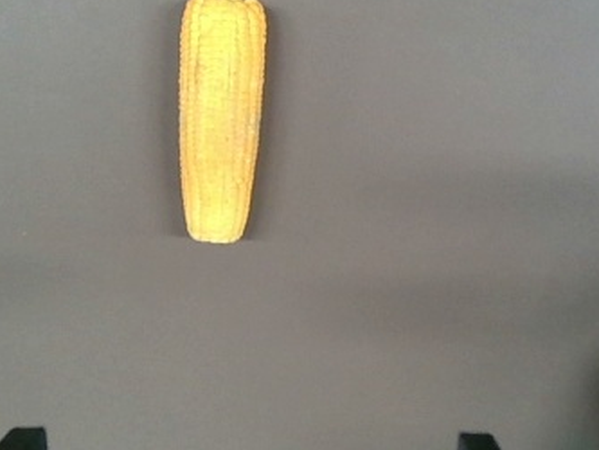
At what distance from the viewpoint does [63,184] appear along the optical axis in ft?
1.518

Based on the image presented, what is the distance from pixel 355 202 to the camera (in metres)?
0.476

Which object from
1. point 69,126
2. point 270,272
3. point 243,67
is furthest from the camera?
point 270,272

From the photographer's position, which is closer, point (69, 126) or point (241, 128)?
point (241, 128)

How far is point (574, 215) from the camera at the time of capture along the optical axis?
0.487 meters

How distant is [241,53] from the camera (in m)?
0.402

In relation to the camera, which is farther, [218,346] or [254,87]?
[218,346]

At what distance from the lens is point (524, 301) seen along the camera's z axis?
1.647ft

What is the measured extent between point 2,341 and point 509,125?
381mm

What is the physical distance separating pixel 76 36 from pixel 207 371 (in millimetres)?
246

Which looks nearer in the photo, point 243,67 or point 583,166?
point 243,67

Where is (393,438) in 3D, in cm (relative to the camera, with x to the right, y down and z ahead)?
(7.0, 15.9, 52.6)

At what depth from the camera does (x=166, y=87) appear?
0.449 m

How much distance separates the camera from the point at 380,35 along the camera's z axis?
44.7 centimetres

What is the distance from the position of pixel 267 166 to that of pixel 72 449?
0.253 metres

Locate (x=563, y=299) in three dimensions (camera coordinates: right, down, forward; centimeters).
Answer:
(19.1, 5.4, 50.4)

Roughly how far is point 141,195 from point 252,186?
7.5 cm

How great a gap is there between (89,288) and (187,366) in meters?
0.089

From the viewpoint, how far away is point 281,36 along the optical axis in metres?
0.444

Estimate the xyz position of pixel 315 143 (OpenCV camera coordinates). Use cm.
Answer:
(1.1, -5.5, 46.4)

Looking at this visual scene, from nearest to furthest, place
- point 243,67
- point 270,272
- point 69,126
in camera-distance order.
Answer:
point 243,67 < point 69,126 < point 270,272

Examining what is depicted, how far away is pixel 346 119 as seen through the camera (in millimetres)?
460

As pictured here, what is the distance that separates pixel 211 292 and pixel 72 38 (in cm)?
19.1
